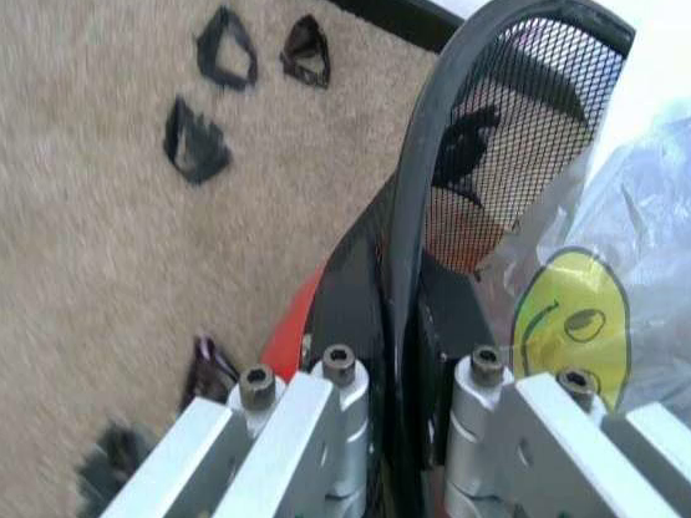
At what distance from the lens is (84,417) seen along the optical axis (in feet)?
1.090

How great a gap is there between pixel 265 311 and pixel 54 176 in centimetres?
20.0

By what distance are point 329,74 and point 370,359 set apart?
1.330 feet

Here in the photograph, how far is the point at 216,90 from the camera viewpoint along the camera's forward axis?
408 millimetres

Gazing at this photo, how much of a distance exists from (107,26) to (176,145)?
0.100 m

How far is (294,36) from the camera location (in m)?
0.448

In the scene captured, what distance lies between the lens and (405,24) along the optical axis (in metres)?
0.488

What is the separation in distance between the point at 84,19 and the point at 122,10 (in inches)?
1.30

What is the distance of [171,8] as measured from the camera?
0.402m

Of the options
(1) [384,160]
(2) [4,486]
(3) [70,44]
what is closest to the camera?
(2) [4,486]

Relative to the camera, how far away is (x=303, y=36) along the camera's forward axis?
17.77 inches

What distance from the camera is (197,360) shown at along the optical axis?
1.217 ft

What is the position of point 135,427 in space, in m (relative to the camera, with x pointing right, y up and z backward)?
(-0.179, -0.108, -0.345)

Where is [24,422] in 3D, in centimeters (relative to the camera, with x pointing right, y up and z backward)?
(-25.1, -9.6, -31.7)

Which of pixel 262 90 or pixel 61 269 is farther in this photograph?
pixel 262 90

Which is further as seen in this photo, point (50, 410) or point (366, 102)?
point (366, 102)

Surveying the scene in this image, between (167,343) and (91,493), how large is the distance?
0.342 ft

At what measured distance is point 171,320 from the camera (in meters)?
0.369

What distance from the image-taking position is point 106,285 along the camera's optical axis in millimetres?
351

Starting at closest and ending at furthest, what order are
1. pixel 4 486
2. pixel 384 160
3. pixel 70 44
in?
pixel 4 486, pixel 70 44, pixel 384 160

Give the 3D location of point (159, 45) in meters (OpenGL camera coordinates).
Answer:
(-0.178, 0.154, -0.393)

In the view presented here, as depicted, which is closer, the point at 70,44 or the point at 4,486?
the point at 4,486

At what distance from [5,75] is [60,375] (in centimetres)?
19.4
